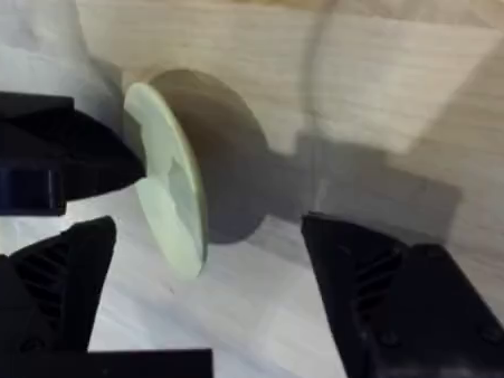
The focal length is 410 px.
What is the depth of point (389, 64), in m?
0.169
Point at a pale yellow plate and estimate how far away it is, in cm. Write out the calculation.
Position in the image: (170, 190)
Edge pixels: (146, 84), (189, 276)
Size in the image = sqrt((189 - 146)**2 + (276 - 84)**2) = 197 px
True size ~ 10.7 cm
Distance = focal length * true size / size in the image = 410 * 10.7 / 197 = 22.3 cm
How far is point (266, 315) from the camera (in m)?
0.276
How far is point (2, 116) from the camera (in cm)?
23.7
